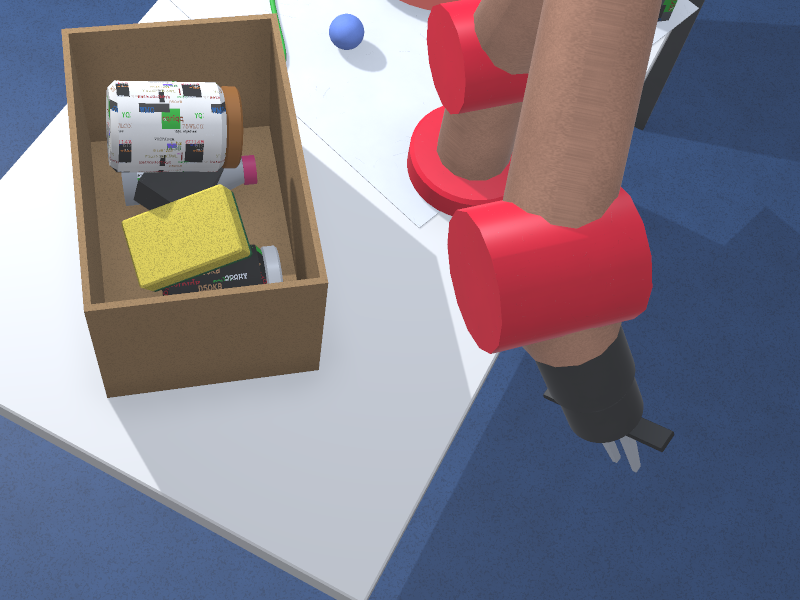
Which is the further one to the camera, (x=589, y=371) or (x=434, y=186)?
(x=434, y=186)

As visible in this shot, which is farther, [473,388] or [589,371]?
[473,388]

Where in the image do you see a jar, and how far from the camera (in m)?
(173, 126), 1.025 m

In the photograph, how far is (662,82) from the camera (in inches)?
79.14

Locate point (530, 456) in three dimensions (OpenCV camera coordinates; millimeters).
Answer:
(201, 241, 1790)

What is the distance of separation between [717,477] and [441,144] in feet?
2.861

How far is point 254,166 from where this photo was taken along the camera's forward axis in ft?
3.875

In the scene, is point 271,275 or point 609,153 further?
point 271,275

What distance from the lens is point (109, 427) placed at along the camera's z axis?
3.518 ft

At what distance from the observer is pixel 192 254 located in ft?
3.358

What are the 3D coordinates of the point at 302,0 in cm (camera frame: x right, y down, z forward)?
(-11.3, -34.7, 134.9)

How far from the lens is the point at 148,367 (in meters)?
1.048

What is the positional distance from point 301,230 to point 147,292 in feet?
0.593

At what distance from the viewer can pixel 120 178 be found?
1.201 metres

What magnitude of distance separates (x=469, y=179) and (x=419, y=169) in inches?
2.09

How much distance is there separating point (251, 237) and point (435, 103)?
0.888 feet

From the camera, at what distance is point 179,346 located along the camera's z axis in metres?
1.024

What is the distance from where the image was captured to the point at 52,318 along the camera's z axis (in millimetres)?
1120
